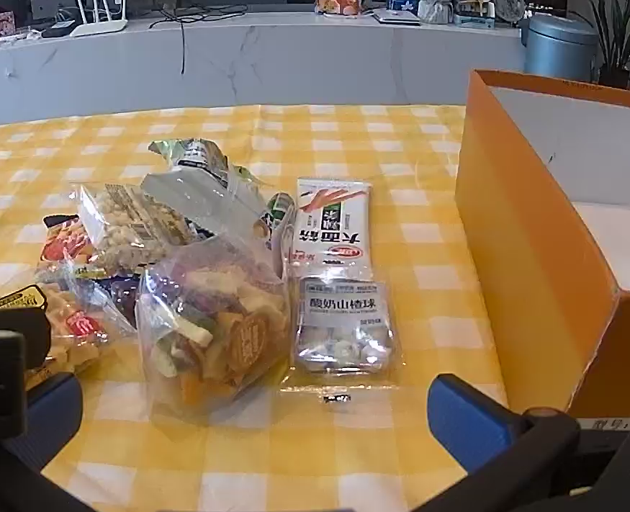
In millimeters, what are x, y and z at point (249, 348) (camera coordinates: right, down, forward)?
(-32, 45, 263)

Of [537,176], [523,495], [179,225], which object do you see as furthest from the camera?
[179,225]

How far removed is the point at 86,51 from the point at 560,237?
5.718 feet

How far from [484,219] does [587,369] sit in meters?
0.182

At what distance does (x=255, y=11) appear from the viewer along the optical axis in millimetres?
1744

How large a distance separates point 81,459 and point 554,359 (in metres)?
0.227

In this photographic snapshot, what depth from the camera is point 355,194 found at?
44.0cm

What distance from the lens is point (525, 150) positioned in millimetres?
273

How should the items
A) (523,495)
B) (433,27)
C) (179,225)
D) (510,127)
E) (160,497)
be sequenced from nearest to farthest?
(523,495), (160,497), (510,127), (179,225), (433,27)

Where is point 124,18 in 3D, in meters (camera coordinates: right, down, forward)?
(-0.648, -0.834, 1.681)

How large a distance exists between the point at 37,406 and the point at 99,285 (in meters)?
0.216

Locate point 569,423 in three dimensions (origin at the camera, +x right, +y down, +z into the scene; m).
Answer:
(0.047, 0.030, 0.089)

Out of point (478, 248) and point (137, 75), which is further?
point (137, 75)

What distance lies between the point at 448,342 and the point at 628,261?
191 mm

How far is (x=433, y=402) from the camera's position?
0.133 m

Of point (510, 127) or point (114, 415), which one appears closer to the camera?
point (114, 415)

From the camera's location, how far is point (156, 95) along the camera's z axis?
1689 millimetres

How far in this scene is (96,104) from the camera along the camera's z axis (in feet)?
5.537

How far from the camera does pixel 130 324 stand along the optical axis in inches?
10.90

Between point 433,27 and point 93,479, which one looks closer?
point 93,479

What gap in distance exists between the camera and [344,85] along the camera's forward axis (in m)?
1.712

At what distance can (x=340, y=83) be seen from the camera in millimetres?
1708

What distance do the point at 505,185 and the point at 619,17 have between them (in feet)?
6.146
